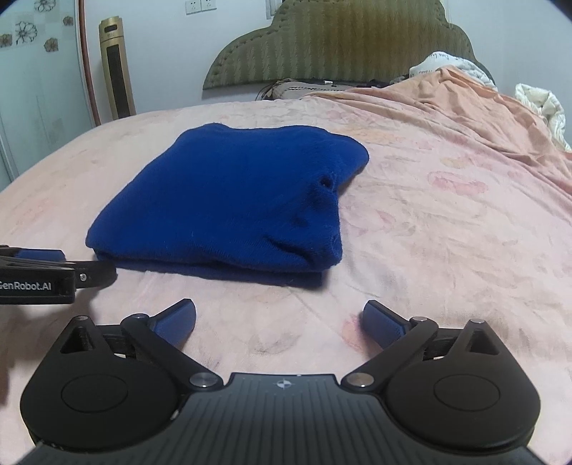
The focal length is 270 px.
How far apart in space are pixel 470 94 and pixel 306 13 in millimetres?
1079

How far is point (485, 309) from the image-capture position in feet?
0.442

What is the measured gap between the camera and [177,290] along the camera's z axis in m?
0.172

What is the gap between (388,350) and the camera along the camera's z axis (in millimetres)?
71

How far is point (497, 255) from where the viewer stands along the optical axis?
17.3 cm

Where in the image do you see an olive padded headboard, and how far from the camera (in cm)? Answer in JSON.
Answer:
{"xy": [340, 47], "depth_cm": 120.9}

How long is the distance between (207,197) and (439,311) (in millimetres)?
194

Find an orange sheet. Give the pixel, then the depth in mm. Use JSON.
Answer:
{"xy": [465, 104], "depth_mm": 493}

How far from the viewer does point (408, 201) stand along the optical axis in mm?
245

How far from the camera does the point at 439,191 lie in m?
0.258

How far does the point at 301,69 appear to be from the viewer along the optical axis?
1.286 m

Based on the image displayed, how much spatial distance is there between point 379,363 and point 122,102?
1.521 meters

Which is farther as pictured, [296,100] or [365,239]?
[296,100]

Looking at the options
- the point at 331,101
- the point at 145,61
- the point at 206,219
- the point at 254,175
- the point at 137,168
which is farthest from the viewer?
the point at 145,61

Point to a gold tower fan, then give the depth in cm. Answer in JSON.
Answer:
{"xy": [116, 68], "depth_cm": 94.3}

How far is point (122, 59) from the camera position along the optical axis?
934 millimetres

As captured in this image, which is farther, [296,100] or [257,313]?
[296,100]

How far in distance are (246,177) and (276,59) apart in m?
1.387

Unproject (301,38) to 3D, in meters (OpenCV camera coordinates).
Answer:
(0.101, -1.119, 1.167)

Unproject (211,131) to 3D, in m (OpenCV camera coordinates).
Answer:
(-0.098, -0.148, 0.330)
